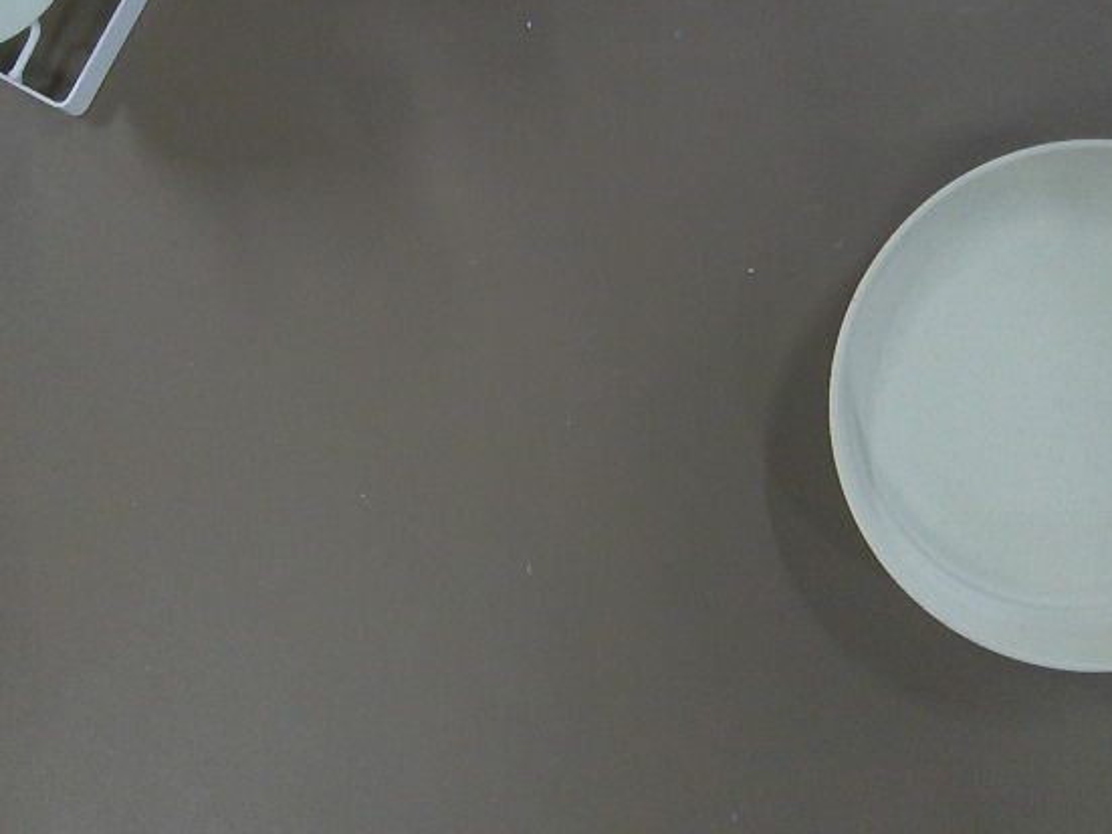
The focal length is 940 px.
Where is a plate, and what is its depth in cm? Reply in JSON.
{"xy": [997, 364], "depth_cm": 36.9}
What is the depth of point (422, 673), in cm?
37.7
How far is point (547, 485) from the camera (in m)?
0.38
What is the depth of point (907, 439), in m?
0.37
